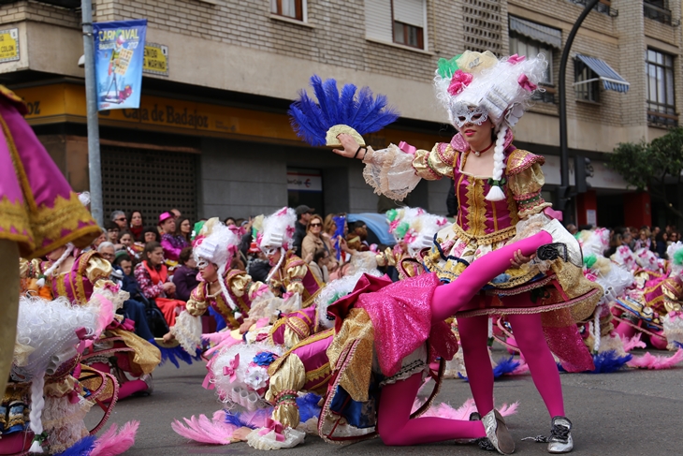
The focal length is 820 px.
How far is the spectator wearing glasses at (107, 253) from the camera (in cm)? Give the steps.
Opposite edges: (99, 244), (114, 259)
Physical size: about 20.7 cm
Size in pixels = sqrt((114 - 99)^2 + (259 - 244)^2) = 21 px
Distance = focal length * physical size / size in pixels = 820 * 20.7 / 21 = 808.3 cm
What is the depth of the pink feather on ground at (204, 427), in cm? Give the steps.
Opposite edges: (180, 435), (236, 426)
Physical size: about 34.1 cm
Size in pixels = sqrt((236 - 180)^2 + (435 - 426)^2) = 57 px
Distance = focal length * physical size / size in pixels = 820 * 34.1 / 57 = 490.6 cm
